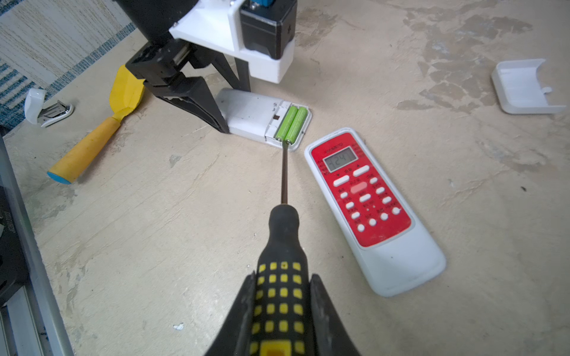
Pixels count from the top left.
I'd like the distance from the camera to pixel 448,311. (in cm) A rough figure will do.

Approximately 14 cm.

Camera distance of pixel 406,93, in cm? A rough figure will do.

The camera is 22 cm from pixel 406,93.

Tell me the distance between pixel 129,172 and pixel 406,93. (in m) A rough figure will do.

0.35 m

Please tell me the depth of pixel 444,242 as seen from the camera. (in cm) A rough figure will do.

Approximately 15 cm.

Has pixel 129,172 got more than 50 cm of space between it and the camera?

Nope

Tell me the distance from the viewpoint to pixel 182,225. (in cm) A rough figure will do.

The camera is 21 cm from pixel 182,225.

